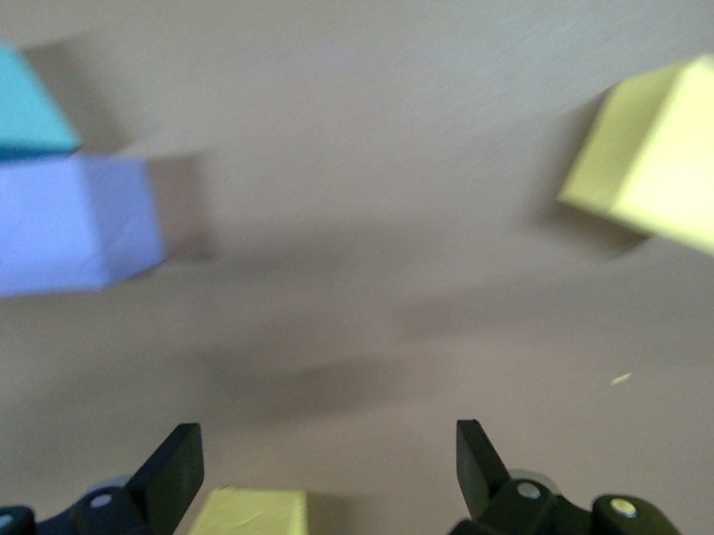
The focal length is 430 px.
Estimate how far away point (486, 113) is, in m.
0.228
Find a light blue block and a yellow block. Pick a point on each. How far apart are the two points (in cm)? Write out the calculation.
Light blue block: at (80, 229), depth ≈ 20.1 cm
Yellow block: at (234, 512), depth ≈ 28.3 cm
Offset in the image plane ≈ 18.6 cm
Depth offset = 28.3 - 20.1 = 8.2 cm
Distance = √(offset in the image plane² + depth offset²) = √(18.6² + 8.2²) = 20.3 cm
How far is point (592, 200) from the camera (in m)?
0.202
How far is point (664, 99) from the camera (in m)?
0.174
